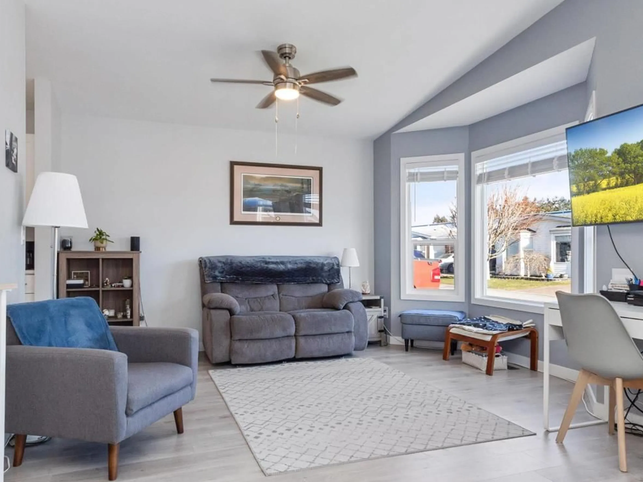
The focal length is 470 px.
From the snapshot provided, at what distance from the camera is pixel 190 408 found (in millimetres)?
3276

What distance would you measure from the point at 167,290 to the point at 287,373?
1912mm

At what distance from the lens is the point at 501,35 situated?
3656 mm

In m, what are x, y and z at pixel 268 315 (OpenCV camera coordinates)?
(-0.53, 0.74, 4.66)

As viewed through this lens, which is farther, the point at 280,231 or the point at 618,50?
the point at 280,231

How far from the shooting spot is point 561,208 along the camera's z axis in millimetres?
4367

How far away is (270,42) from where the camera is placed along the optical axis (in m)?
3.59

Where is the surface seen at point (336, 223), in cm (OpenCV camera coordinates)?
(20, -22, 616)

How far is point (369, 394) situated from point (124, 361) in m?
1.98

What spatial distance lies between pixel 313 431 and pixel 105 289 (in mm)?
3074

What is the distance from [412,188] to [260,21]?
3041mm

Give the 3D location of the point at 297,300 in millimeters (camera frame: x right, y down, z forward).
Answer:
(-274, 682, 5374)

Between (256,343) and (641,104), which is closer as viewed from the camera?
(641,104)

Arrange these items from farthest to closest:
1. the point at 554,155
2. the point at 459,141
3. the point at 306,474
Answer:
1. the point at 459,141
2. the point at 554,155
3. the point at 306,474

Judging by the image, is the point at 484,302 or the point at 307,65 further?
the point at 484,302

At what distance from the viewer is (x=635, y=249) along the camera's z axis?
9.46 ft

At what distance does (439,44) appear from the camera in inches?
147

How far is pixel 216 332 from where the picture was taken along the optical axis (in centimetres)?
456

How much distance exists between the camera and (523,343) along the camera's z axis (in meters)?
4.53

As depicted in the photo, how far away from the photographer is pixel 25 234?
11.3 feet

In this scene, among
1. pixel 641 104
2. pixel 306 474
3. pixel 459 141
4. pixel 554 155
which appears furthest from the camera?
pixel 459 141

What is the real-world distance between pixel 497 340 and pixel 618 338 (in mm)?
1985

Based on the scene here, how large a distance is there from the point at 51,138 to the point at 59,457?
297 centimetres
